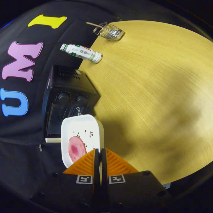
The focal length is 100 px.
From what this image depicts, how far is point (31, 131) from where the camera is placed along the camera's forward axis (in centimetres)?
82.3

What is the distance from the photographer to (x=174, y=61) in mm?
164

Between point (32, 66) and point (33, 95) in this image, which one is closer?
point (32, 66)

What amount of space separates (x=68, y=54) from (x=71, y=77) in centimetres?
43.3

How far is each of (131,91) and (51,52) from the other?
0.664 metres

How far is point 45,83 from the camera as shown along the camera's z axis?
654 millimetres

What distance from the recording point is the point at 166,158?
16.3cm

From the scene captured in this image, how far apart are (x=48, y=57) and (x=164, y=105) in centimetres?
76.4

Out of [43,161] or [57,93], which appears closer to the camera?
[57,93]

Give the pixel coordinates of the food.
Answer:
(76, 148)

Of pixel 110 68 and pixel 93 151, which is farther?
pixel 110 68

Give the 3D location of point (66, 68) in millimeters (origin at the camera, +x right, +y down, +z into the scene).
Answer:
(-187, -213, 404)

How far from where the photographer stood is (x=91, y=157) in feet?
0.360

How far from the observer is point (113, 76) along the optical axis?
33.2cm

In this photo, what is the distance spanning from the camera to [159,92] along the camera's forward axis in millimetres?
202

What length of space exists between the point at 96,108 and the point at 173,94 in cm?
29.5

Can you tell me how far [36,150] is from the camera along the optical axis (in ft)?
2.246

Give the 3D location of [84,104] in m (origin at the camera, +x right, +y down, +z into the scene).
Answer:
(-0.081, -0.007, 0.357)
